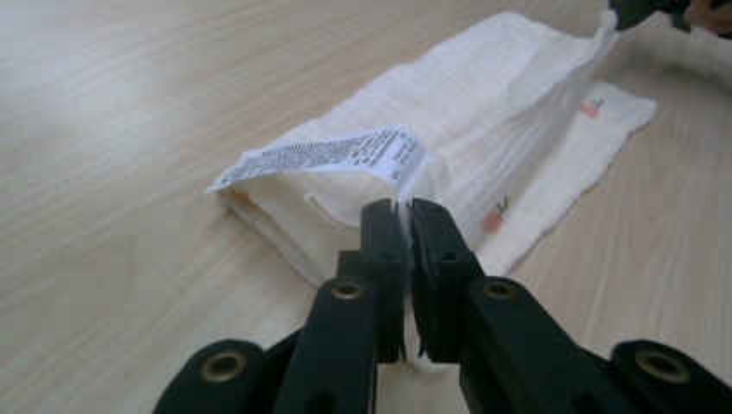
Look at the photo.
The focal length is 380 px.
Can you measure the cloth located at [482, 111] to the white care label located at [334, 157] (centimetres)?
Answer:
roughly 13.0 cm
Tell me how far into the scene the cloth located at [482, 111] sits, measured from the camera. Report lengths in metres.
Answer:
roughly 0.222 m
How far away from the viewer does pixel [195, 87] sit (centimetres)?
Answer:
roughly 21.0 cm
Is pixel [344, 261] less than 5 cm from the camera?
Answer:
no
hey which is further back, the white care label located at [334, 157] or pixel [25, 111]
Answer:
pixel [25, 111]
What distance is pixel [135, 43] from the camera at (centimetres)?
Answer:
roughly 22.5 cm
